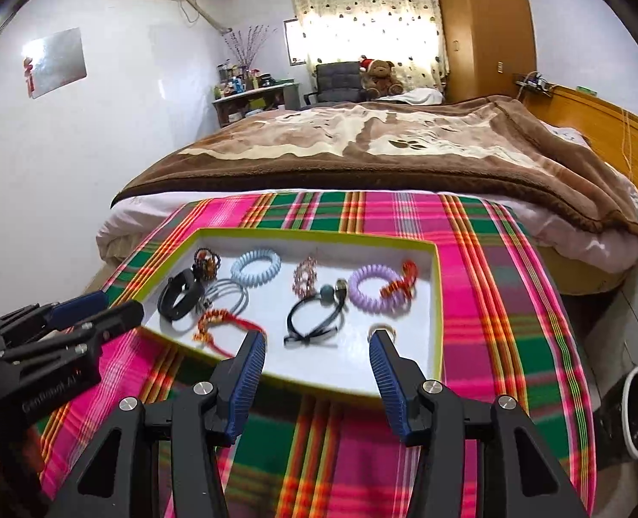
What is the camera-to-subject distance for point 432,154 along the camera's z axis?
665 millimetres

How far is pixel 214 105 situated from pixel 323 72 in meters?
1.062

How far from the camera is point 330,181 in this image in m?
0.511

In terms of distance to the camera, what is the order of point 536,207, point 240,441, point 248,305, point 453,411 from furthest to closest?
point 536,207, point 248,305, point 240,441, point 453,411

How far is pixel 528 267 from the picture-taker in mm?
224

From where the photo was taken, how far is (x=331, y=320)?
208 millimetres

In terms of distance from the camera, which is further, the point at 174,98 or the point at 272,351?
the point at 174,98

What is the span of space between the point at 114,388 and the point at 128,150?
1669 millimetres

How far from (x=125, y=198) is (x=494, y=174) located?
3.196ft

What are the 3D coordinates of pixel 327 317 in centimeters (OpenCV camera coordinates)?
(0.8, 4.9, 21.7)

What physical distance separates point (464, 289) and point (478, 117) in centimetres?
149.1

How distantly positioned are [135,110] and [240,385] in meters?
1.920

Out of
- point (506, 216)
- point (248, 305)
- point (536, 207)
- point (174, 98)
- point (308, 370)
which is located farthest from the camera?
point (174, 98)

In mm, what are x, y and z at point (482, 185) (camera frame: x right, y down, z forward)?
(316, -147, 428)

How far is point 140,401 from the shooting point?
0.060 meters

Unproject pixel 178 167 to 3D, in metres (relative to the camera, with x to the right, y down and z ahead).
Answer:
(-0.432, -0.287, 0.699)

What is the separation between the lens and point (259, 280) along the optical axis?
0.257m

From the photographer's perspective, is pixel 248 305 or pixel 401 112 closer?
pixel 248 305

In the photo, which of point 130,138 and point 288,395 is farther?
point 130,138

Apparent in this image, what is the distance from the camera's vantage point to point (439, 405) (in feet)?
0.208

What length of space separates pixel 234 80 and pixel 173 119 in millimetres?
847

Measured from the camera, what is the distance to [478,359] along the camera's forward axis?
16.5 centimetres

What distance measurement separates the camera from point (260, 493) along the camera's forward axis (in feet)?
0.367
